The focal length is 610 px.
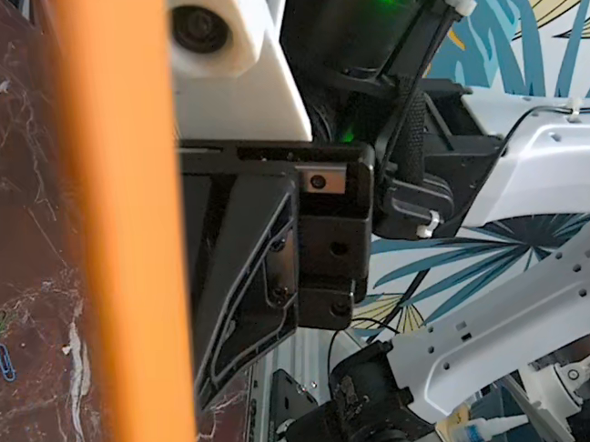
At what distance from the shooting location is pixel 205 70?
0.635 feet

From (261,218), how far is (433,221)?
147mm

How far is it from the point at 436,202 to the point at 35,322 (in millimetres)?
297

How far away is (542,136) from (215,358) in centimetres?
24.1

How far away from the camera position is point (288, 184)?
214 mm

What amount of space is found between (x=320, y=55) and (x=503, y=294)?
0.997 feet

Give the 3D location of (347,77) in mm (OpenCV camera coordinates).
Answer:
(21, -58, 286)

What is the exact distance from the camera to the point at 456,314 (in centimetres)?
52.7

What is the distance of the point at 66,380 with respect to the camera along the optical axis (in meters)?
0.429

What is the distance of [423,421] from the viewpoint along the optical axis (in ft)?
1.738

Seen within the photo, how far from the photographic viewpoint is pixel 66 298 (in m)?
0.479

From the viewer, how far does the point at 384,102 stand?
0.304 m

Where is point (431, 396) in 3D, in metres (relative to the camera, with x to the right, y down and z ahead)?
(0.108, 0.137, 0.518)

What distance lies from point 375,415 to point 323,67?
33.4 centimetres

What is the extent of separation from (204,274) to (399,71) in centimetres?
14.5

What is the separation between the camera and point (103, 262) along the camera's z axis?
0.063 meters

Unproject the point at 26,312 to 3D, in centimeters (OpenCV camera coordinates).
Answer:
(-20.3, 6.5, 43.3)

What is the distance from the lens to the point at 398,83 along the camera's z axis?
0.986ft
